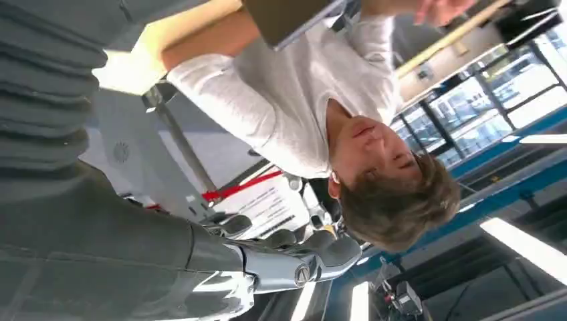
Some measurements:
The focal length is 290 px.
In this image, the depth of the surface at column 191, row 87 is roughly 51 centimeters.
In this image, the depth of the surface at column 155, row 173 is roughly 136 centimeters.
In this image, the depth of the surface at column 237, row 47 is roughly 57 centimeters.
